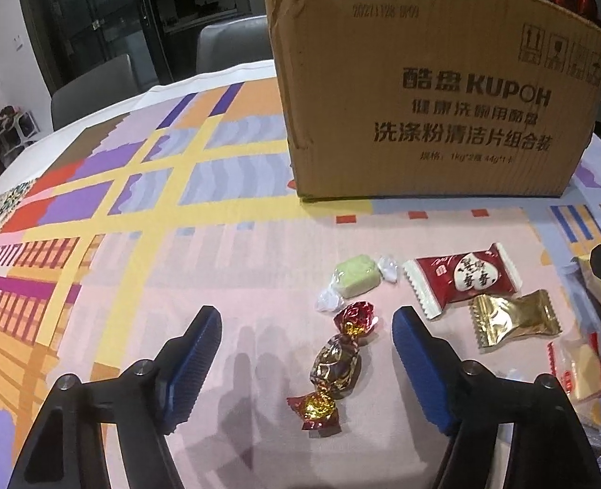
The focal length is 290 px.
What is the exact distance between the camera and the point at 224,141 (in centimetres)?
28.9

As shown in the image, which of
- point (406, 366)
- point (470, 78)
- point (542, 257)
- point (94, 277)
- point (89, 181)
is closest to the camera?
point (406, 366)

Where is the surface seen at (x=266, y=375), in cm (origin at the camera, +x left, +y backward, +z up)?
(1.7, -13.2, -6.4)

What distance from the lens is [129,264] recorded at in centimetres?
19.2

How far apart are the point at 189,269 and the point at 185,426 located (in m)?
0.100

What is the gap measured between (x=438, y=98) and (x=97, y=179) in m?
0.367

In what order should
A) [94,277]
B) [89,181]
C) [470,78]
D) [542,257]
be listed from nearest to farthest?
[470,78], [542,257], [94,277], [89,181]

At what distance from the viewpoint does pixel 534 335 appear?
116mm

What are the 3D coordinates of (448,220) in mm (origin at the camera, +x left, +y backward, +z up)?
(-101, -179, 16)

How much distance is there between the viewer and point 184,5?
7.934 ft

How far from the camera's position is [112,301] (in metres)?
0.171

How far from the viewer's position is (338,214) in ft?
0.639

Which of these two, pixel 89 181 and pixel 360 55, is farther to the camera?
pixel 89 181

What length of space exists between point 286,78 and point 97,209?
242mm

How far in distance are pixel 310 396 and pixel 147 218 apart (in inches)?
7.62

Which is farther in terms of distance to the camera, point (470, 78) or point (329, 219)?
point (329, 219)

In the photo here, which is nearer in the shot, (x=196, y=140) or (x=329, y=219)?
(x=329, y=219)

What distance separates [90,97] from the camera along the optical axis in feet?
2.002

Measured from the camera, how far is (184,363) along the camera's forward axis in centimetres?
7.7

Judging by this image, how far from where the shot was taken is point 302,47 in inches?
4.70

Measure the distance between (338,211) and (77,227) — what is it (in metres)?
0.261

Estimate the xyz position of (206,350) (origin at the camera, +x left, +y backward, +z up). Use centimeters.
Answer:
(3.4, -9.7, -3.9)

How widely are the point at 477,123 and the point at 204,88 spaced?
471 mm
